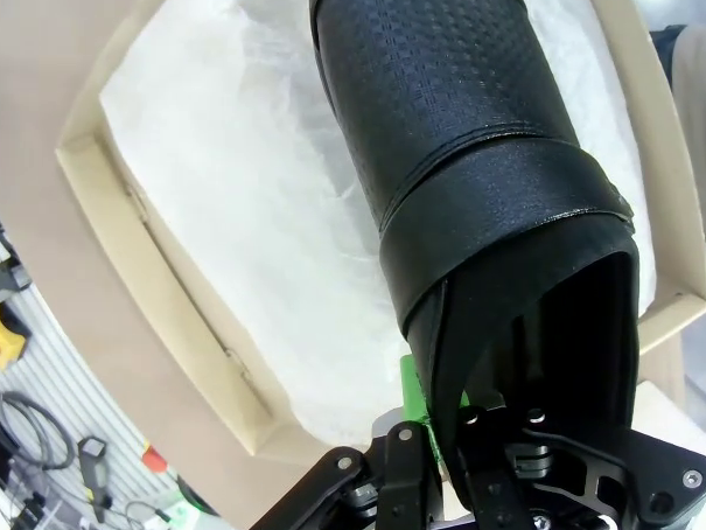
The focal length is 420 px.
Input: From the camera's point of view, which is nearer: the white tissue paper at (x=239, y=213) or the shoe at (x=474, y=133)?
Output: shoe
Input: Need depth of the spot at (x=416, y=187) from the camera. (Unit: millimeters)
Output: 99
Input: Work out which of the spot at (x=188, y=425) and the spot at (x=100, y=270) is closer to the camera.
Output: spot at (x=100, y=270)
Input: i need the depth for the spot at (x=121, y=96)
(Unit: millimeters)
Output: 239
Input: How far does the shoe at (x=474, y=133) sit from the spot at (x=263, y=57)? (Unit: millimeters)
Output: 143
